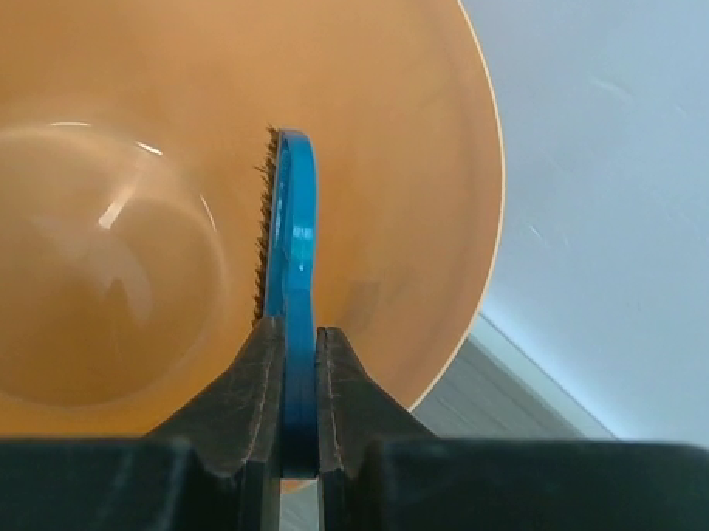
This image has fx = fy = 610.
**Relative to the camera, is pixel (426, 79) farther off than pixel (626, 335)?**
No

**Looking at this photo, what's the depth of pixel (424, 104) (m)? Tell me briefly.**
It's about 0.236 m away.

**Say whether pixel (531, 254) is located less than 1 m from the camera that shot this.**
Yes

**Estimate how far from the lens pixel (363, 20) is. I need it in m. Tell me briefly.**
I'd estimate 0.234 m.

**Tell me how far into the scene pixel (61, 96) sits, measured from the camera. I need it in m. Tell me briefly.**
Approximately 0.245 m.

